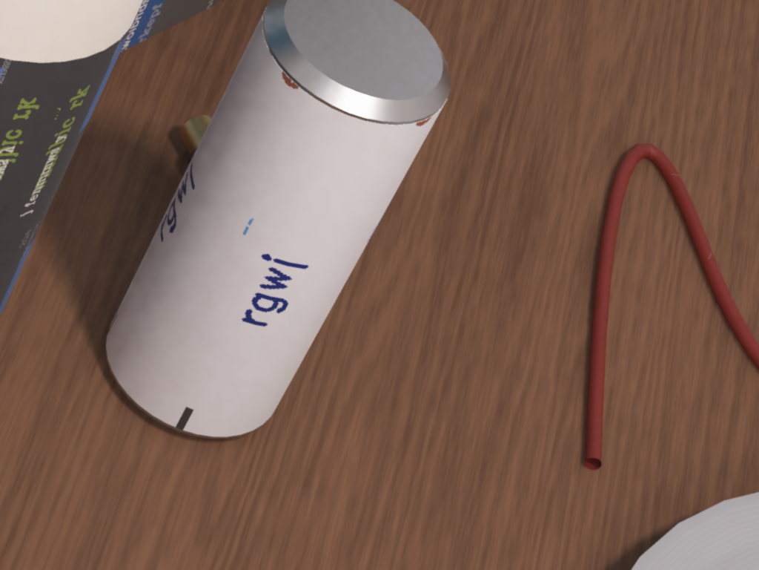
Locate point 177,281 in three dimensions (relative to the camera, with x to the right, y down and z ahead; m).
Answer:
(-0.055, -0.001, 0.843)

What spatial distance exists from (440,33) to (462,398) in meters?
0.175

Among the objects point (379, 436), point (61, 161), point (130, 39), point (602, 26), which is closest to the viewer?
point (61, 161)

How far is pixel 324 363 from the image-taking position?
91.9 centimetres

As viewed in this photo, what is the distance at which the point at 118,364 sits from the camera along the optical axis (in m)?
0.870

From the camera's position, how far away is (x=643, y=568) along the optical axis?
0.878m

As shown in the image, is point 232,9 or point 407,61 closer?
point 407,61

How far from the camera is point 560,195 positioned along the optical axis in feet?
3.354

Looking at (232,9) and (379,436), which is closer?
(379,436)

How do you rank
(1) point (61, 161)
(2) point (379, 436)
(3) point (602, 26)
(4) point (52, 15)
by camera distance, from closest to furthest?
1. (4) point (52, 15)
2. (1) point (61, 161)
3. (2) point (379, 436)
4. (3) point (602, 26)

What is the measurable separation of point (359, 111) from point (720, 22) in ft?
1.215

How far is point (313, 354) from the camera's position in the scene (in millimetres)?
920

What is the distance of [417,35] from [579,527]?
17.4 centimetres

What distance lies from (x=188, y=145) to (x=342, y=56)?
0.163 metres

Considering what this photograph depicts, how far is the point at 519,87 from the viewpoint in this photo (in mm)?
1055

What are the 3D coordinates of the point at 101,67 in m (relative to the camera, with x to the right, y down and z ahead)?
(-0.067, -0.052, 0.743)

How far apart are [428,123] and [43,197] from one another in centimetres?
10.5

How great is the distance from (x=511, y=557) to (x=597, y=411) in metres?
0.071

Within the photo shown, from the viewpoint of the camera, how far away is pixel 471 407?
0.931m

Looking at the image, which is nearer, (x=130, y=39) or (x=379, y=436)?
(x=379, y=436)

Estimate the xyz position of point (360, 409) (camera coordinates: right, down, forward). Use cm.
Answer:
(-0.6, 3.7, 91.1)

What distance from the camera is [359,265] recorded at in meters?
0.957

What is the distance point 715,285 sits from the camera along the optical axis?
3.329 ft
